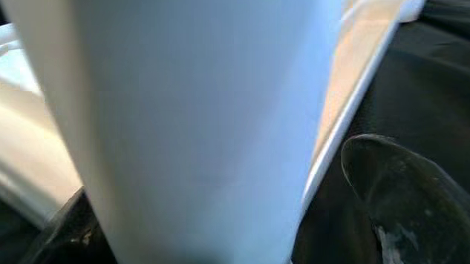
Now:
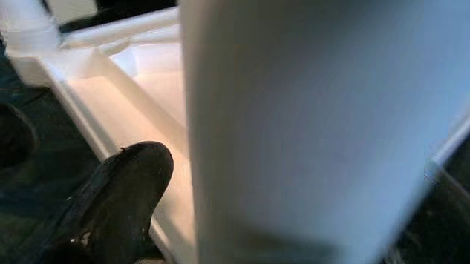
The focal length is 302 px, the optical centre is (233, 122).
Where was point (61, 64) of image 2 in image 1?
out of view
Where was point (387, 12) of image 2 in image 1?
out of view
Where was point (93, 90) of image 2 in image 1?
out of view
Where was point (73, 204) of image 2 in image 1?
on the gripper
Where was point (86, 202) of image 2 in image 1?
on the gripper
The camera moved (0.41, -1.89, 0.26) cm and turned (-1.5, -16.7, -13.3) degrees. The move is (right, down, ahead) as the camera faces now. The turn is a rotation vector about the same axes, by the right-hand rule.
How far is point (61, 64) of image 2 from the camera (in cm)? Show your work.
In image 1: out of view, so can't triangulate
Depth ≈ 26.4 cm
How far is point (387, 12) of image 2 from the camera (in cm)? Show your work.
In image 1: out of view, so can't triangulate
Depth ≈ 6.1 cm
